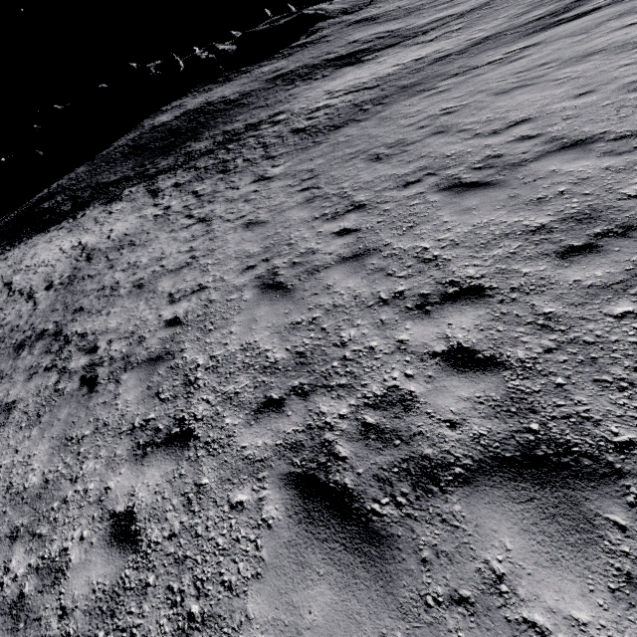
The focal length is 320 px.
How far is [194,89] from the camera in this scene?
48250mm

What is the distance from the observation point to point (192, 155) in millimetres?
24547

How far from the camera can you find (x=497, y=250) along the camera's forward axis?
4328 millimetres

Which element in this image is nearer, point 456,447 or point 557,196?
point 456,447

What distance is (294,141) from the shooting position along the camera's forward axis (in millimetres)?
16016

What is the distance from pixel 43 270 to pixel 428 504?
21413 mm

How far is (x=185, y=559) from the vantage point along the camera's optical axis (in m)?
2.96

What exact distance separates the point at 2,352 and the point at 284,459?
11.9 meters

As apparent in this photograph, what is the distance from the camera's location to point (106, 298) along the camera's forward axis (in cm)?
1001

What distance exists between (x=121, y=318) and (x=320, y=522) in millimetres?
7656

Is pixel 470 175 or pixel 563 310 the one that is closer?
pixel 563 310

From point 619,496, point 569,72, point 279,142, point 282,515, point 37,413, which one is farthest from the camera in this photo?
point 279,142

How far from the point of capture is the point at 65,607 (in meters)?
3.10

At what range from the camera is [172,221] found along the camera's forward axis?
569 inches

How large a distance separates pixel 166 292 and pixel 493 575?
8.34 m

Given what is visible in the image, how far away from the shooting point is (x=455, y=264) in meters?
4.47

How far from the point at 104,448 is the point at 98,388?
180cm

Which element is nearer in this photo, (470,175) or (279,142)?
(470,175)

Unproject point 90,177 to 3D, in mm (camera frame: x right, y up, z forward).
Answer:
(-23421, 14440, 32656)

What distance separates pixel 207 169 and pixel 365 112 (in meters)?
10.3

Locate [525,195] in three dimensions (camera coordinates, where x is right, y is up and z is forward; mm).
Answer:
(3247, 1933, 5008)

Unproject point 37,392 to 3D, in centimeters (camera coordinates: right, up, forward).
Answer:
(-613, -162, 694)

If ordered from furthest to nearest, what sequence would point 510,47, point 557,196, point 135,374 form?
point 510,47 → point 135,374 → point 557,196
